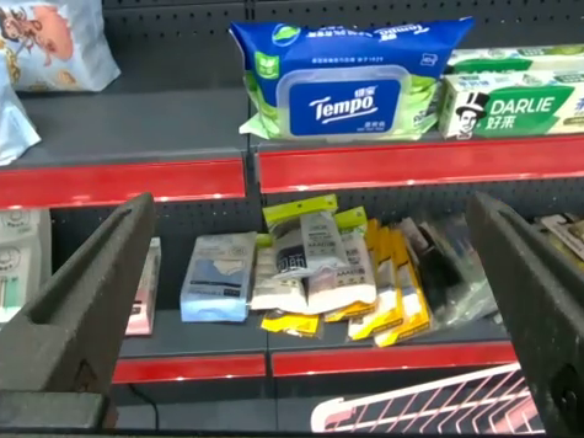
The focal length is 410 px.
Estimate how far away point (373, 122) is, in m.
0.372
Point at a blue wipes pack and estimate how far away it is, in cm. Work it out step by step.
Pixel: (347, 75)
Edges: (351, 30), (354, 139)
Apparent span = √((354 − 351)² + (139 − 30)²) = 109 px
Physical span ≈ 9.6 cm
Depth = focal length × physical span ÷ apparent span = 410 × 9.6 ÷ 109 = 36.1 cm
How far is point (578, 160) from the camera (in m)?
0.410
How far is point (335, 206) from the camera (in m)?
0.830
